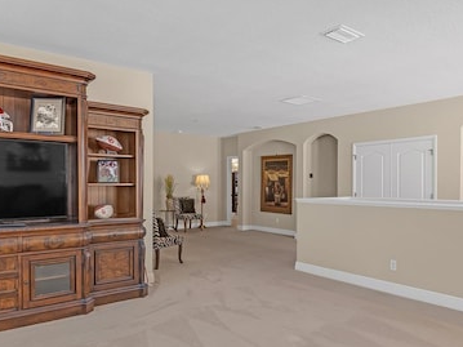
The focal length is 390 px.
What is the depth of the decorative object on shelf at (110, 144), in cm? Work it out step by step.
Endpoints: (95, 142), (121, 144)
Real size ~ 29.1 cm
Size in pixels = sqrt((121 - 95)**2 + (144 - 142)**2) = 26 px
Distance from the camera = focal length * real size / size in pixels = 390 * 29.1 / 26 = 436.5 cm
